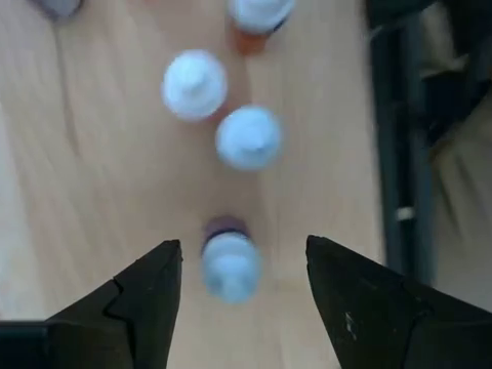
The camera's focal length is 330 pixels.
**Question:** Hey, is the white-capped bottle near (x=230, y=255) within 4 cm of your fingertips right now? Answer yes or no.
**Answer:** yes

